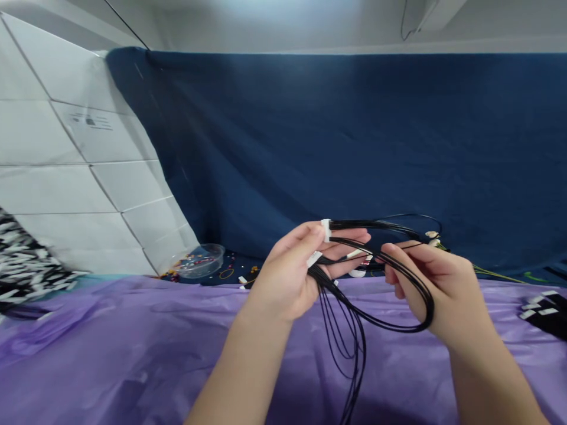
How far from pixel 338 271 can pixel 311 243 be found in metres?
0.051

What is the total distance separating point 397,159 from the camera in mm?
403

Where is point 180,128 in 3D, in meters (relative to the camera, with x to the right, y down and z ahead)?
(-0.236, -0.264, 0.494)

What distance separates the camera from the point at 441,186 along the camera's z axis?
407 mm

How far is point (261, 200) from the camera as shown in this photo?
54.8 centimetres

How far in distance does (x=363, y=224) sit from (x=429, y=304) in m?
0.096

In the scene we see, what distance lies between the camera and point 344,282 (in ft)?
1.455

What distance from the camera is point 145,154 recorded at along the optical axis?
1.762 feet

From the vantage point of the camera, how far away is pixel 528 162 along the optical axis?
327 millimetres

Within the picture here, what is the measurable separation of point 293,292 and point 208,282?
44.8cm

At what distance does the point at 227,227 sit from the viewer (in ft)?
2.010

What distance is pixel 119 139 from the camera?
1.559ft

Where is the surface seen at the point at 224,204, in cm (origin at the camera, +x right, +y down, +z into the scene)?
(-16.2, -3.2, 57.8)

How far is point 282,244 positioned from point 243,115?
0.425 metres

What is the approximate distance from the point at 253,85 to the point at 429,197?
542 mm

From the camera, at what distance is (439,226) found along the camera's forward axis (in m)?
0.459

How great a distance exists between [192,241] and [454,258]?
2.454 feet

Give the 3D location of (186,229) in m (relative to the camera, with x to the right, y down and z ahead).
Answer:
(-0.310, 0.076, 0.696)
